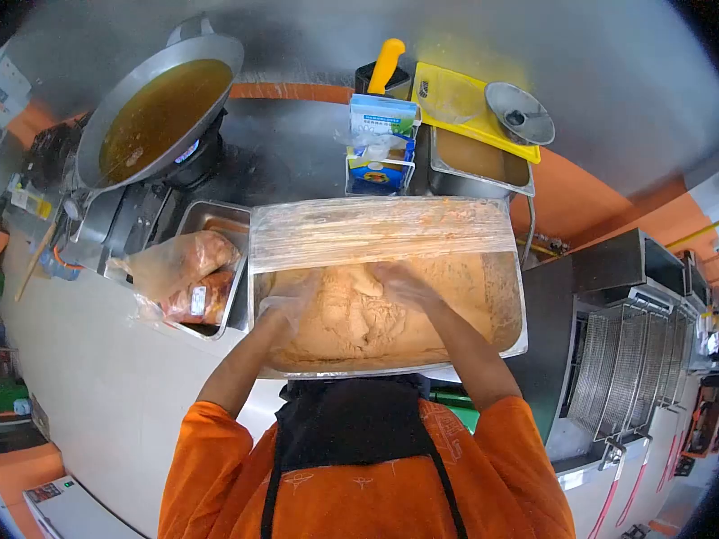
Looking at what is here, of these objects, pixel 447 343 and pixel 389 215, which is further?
pixel 389 215

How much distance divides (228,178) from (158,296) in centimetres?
37.5

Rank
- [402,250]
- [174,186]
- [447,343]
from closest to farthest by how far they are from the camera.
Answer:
[447,343]
[402,250]
[174,186]

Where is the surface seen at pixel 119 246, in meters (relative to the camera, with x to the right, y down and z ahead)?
(-0.780, -0.078, 0.645)

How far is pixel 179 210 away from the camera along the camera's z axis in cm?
68.0

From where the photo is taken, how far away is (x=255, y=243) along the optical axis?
48.2cm

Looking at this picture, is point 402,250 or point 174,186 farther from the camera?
point 174,186

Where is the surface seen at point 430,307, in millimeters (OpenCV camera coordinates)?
(121, 65, 454)

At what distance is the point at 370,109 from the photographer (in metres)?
0.440

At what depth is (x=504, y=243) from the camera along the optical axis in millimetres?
506

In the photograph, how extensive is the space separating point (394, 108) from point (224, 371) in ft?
1.667

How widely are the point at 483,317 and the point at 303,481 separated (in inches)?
20.68

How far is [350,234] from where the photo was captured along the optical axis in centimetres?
49.2

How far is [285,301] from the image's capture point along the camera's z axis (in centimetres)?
44.0

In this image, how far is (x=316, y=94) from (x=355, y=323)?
29.74 inches

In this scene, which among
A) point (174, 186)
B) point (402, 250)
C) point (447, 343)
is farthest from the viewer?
point (174, 186)

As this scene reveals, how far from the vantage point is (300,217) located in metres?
0.495

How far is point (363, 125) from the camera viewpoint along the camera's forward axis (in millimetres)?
472

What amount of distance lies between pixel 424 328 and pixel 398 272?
0.177m

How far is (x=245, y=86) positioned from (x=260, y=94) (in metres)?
0.071

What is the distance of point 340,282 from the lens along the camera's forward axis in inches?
22.04

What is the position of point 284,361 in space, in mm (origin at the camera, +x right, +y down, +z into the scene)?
(-142, 177, 495)
